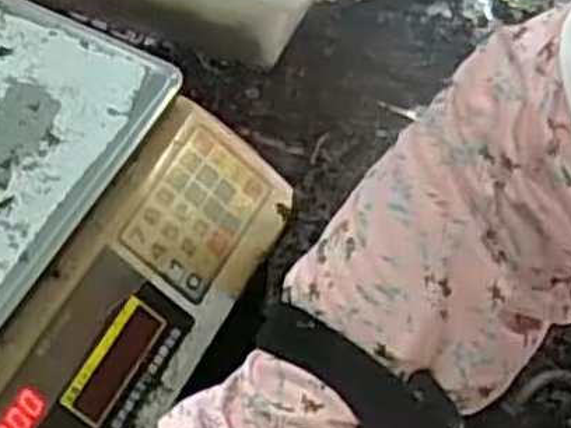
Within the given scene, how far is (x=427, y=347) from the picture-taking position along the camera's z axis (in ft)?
1.112

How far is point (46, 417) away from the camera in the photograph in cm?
60.6

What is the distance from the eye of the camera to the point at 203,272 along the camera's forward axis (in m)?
0.680

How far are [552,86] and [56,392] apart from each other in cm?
40.6

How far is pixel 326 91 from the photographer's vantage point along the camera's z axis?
0.785 m

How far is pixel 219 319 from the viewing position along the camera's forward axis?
0.683m

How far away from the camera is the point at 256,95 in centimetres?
78.1

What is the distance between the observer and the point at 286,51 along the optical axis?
30.95 inches

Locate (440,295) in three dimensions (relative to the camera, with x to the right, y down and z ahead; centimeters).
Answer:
(5.3, 2.8, 33.5)

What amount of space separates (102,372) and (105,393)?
1.4 cm

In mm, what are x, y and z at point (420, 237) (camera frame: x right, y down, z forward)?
(47, 8, 337)

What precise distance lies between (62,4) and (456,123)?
57.1cm

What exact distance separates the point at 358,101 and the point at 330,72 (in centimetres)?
3.5

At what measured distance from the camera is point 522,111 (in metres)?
0.323

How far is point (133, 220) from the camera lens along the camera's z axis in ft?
2.142

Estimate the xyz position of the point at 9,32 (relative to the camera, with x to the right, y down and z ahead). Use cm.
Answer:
(-20.0, -13.1, 69.0)
